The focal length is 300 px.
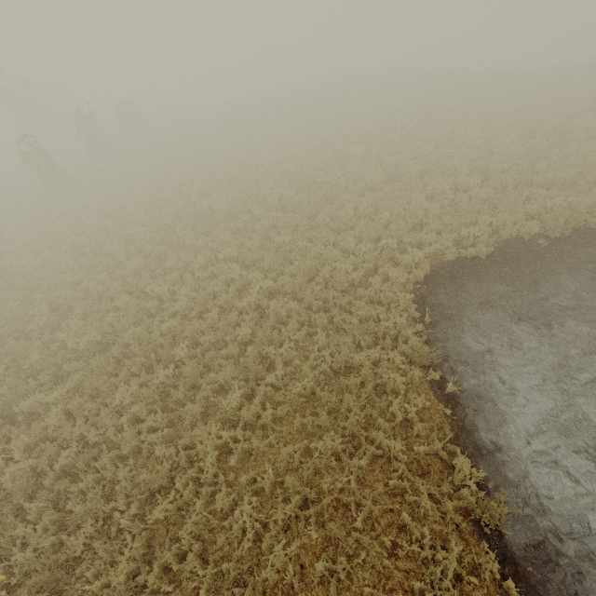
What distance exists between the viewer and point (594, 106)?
49.5ft

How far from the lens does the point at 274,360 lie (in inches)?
292

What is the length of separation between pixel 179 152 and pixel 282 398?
21.9 meters

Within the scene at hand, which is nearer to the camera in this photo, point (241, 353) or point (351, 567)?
point (351, 567)

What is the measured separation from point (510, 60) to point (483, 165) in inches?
1048

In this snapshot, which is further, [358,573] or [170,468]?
[170,468]

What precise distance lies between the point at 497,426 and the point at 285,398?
13.8 feet

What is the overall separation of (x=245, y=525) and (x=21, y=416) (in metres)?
6.29

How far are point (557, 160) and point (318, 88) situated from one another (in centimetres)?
2503

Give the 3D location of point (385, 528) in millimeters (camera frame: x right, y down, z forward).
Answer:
(1396, 3695, 4777)

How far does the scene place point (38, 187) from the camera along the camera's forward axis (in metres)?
21.1

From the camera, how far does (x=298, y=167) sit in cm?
1589

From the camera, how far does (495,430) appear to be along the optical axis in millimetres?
5637

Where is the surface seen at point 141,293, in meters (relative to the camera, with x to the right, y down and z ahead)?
(-5.46, -0.15, 10.38)

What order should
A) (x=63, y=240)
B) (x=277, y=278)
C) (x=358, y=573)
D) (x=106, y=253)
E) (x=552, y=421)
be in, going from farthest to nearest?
(x=63, y=240) > (x=106, y=253) > (x=277, y=278) > (x=552, y=421) > (x=358, y=573)

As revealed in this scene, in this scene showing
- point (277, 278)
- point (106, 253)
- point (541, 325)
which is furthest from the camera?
point (106, 253)

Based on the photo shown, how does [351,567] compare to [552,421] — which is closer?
[351,567]
